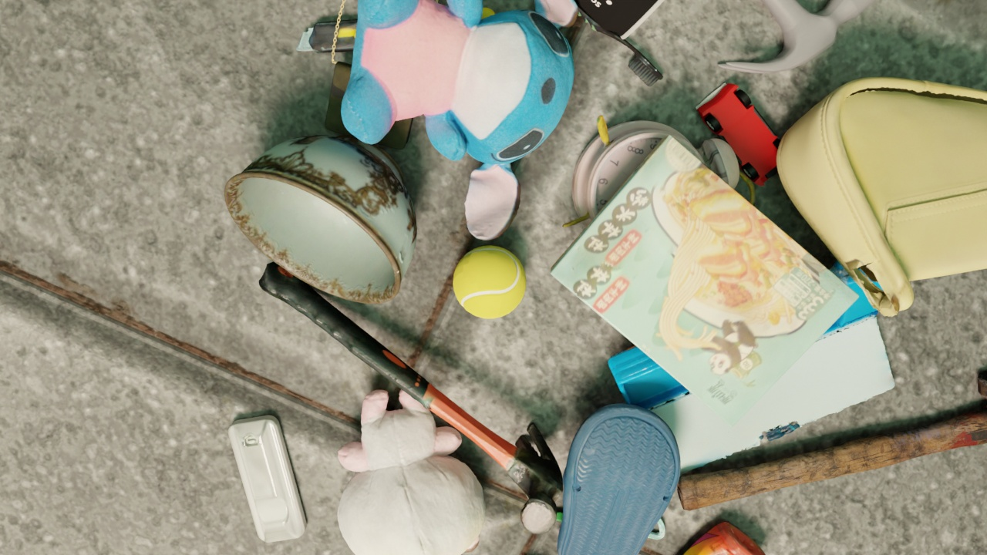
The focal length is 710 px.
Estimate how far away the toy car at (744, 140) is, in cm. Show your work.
Endpoints: (712, 91), (776, 172)
True size ≈ 9.0 cm
Apparent size = √((776 − 712)² + (172 − 91)²) = 103 px
Distance from the camera = focal length × true size ÷ apparent size = 710 × 9.0 ÷ 103 = 62.0 cm
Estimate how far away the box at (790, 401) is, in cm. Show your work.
Endpoints: (628, 402), (870, 304)
True size ≈ 24.3 cm
Apparent size = √((870 − 628)² + (402 − 304)²) = 261 px
Distance from the camera = focal length × true size ÷ apparent size = 710 × 24.3 ÷ 261 = 66.1 cm
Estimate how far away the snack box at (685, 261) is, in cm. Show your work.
Endpoints: (609, 200), (796, 362)
True size ≈ 19.9 cm
Apparent size = √((796 − 609)² + (362 − 200)²) = 247 px
Distance from the camera = focal length × true size ÷ apparent size = 710 × 19.9 ÷ 247 = 57.2 cm
